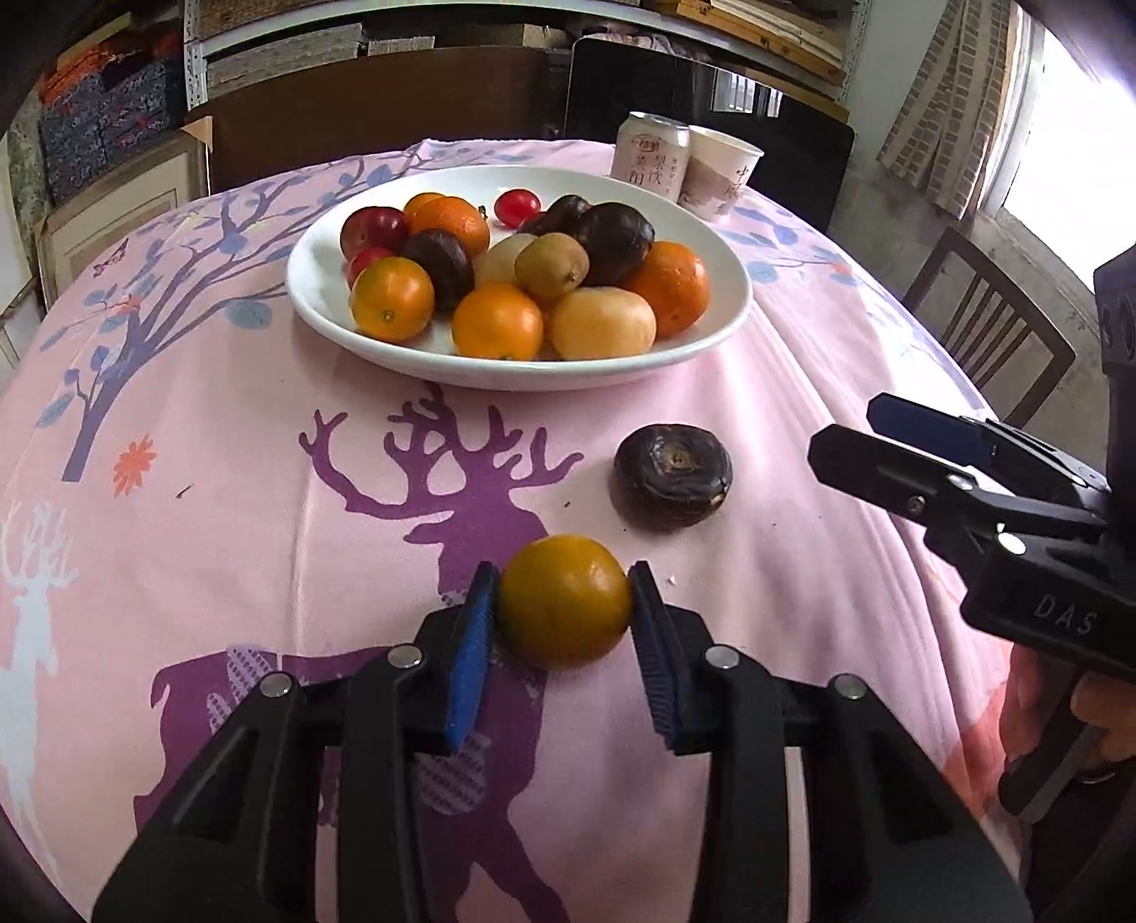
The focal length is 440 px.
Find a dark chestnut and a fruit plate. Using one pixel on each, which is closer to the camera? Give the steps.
Dark chestnut: at (672, 469), depth ≈ 14.4 cm
Fruit plate: at (317, 286), depth ≈ 18.1 cm
Depths: 14.4 < 18.1
Closer to the camera: dark chestnut
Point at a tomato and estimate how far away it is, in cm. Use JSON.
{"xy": [515, 206], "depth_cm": 25.0}
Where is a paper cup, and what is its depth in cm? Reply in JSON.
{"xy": [723, 161], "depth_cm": 28.8}
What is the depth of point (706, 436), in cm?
15.3
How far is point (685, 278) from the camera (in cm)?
17.4
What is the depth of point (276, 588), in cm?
11.8
